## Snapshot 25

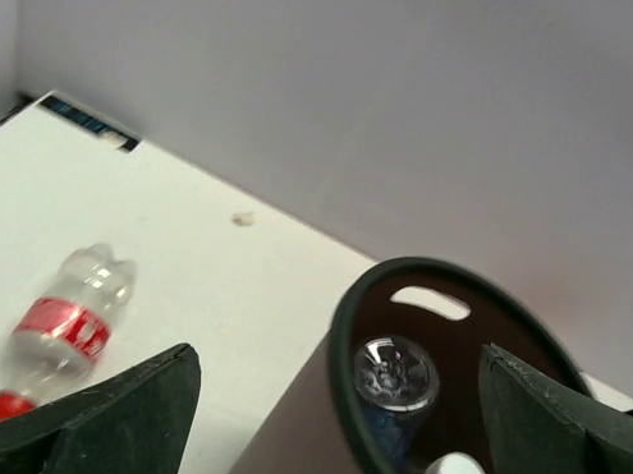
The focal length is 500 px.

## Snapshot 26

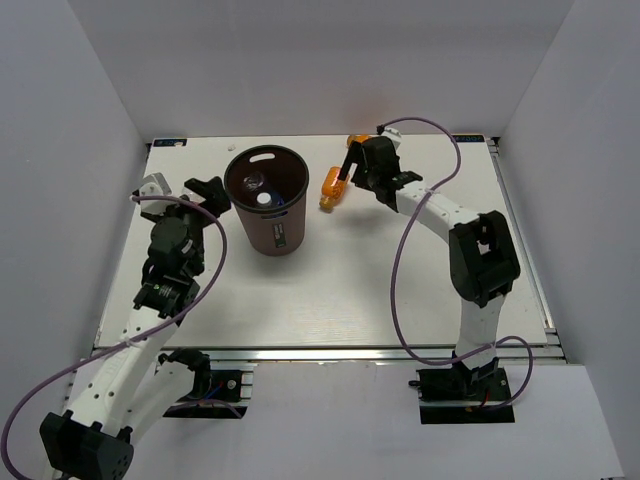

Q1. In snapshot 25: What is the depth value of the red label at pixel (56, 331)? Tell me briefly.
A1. Estimated at 37.7 cm.

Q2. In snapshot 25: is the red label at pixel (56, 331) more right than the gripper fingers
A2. No.

